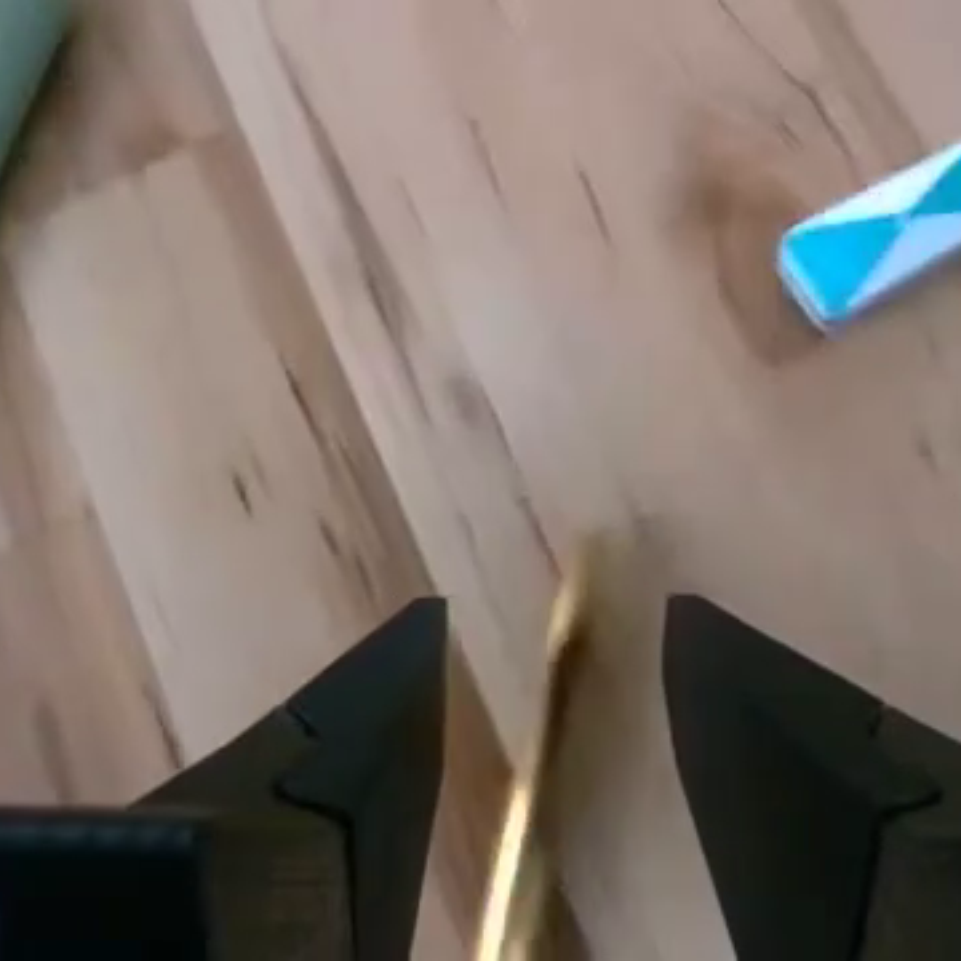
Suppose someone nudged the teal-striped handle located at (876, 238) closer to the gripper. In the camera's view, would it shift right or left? left
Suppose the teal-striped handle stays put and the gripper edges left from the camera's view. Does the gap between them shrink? no
